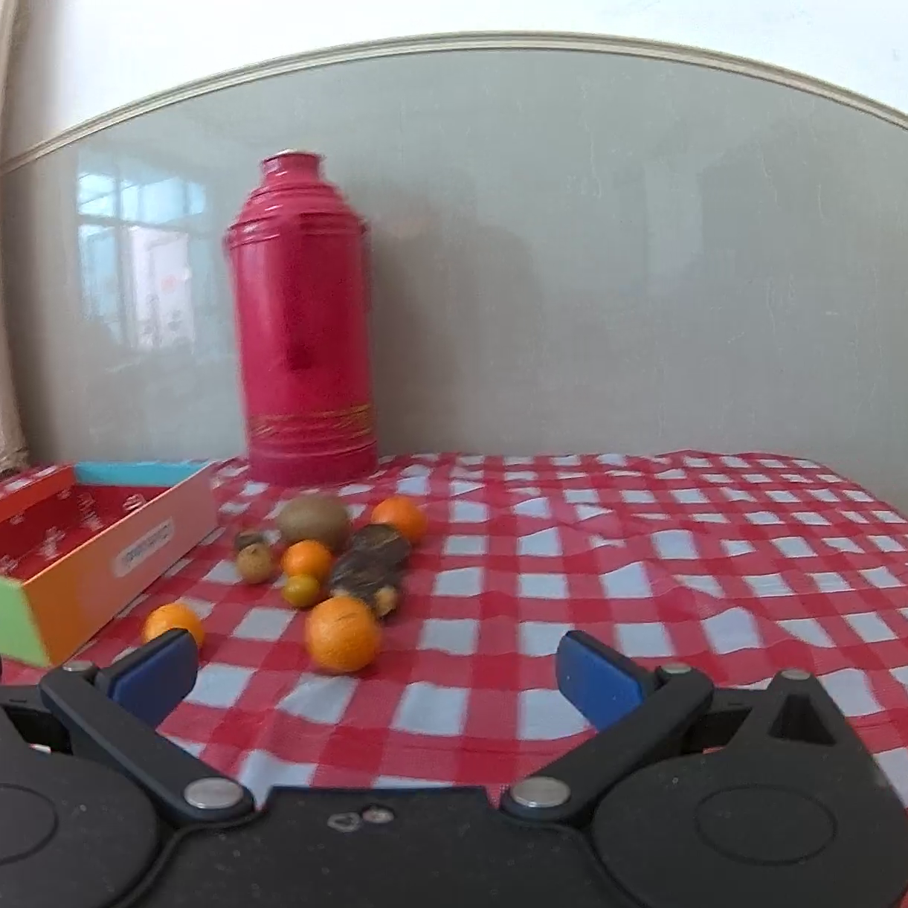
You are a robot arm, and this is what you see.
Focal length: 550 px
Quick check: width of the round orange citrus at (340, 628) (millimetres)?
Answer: around 36 mm
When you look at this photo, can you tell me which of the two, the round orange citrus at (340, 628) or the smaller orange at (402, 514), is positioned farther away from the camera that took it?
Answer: the smaller orange
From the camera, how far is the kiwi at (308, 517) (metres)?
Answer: around 0.404 m
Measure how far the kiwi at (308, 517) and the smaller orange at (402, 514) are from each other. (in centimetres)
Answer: around 6.9 cm
